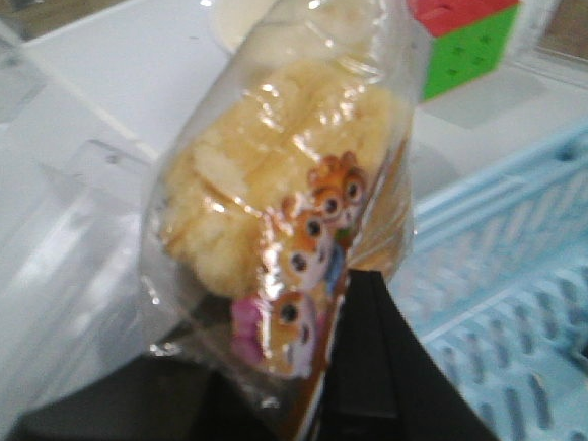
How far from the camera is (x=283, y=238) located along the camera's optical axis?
9.0cm

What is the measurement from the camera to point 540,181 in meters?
0.267

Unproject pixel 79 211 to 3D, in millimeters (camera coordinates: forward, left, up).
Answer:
(505, 214, 10)

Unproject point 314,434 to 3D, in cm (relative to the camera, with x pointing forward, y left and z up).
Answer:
(8.4, -0.3, -3.5)

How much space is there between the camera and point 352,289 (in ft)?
0.352

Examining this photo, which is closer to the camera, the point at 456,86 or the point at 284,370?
the point at 284,370

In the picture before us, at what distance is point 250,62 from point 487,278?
11.88 inches

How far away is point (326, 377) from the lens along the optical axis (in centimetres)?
8.2

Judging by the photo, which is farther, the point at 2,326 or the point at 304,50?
the point at 2,326

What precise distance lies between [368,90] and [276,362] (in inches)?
2.65

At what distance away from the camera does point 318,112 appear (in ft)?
0.363

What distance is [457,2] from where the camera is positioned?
0.437 meters

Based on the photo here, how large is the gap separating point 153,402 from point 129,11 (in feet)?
2.160

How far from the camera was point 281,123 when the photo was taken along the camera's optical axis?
10.9cm

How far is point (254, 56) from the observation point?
0.424ft

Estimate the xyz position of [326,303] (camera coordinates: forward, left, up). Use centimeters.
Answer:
(9.1, -0.6, -1.5)

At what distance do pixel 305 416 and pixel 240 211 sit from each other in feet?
0.122

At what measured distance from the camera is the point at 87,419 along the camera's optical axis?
0.217 ft

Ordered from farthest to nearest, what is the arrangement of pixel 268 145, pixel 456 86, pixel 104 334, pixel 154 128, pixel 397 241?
pixel 154 128 → pixel 456 86 → pixel 104 334 → pixel 397 241 → pixel 268 145

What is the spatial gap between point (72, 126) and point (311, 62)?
19.81 inches

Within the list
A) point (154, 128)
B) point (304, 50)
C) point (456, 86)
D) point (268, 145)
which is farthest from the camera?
point (154, 128)

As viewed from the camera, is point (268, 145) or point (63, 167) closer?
point (268, 145)

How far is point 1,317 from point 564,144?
472mm
